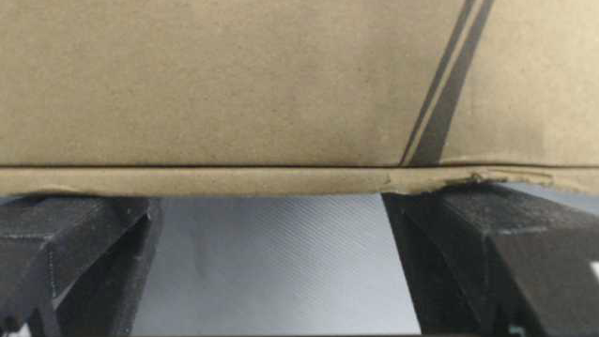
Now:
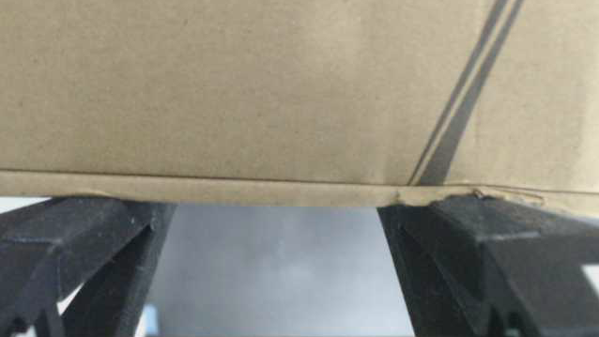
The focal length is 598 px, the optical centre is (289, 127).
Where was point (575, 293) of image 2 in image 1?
on the gripper
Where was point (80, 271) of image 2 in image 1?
on the gripper
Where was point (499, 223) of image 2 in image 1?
on the gripper
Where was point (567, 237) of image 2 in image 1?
on the gripper
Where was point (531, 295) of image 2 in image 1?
on the gripper
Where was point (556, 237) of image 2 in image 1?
on the gripper
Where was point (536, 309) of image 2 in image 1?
on the gripper
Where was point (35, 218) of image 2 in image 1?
on the gripper
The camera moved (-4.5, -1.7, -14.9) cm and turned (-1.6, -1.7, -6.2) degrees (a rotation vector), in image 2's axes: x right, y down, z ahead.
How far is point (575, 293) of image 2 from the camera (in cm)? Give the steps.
Match in image 1: it moves with the camera, so can't triangulate
Estimated depth ≈ 7.5 cm
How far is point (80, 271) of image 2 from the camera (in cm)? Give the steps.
Match in image 1: it moves with the camera, so can't triangulate
Estimated depth ≈ 9.5 cm
